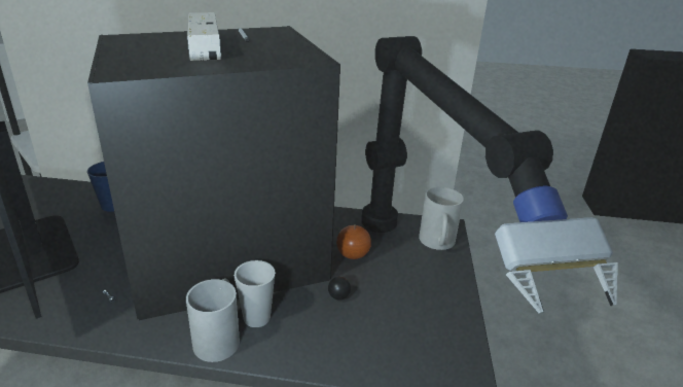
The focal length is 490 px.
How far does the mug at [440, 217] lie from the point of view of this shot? 1033 mm
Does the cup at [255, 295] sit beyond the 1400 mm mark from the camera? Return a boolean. False
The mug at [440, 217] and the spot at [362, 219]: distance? 187 mm
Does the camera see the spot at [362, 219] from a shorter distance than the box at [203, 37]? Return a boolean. False
